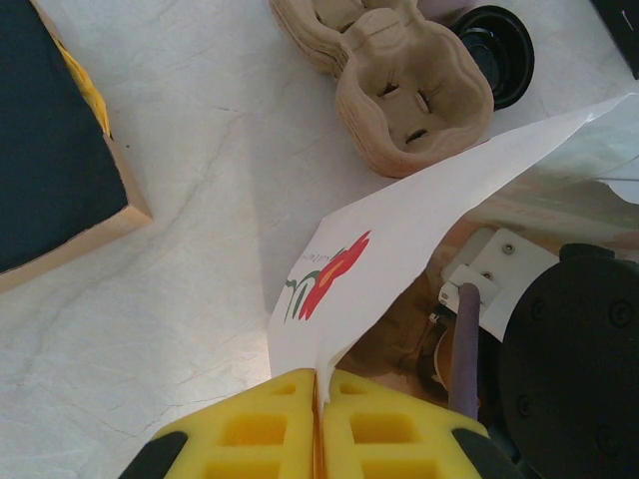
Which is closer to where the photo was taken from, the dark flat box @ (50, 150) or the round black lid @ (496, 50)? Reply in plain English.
Comparing the dark flat box @ (50, 150) with the round black lid @ (496, 50), the nearer to the camera is the dark flat box.
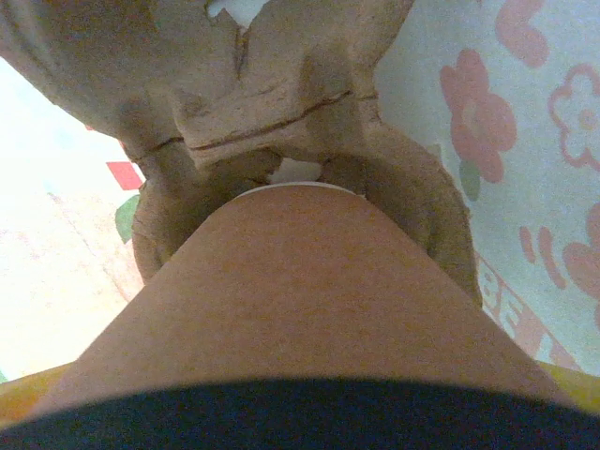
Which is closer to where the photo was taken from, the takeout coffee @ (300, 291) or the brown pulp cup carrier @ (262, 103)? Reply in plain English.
Comparing the takeout coffee @ (300, 291) with the brown pulp cup carrier @ (262, 103), the nearer to the camera is the takeout coffee.
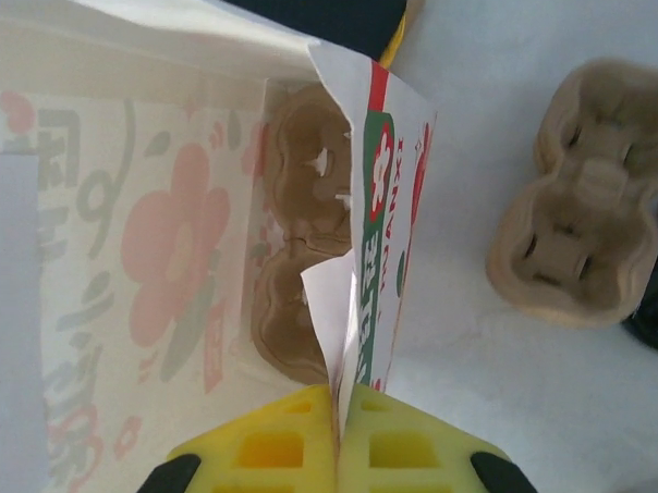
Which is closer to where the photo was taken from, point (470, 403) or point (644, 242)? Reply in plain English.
Comparing point (470, 403) with point (644, 242), the nearer to the camera is point (644, 242).
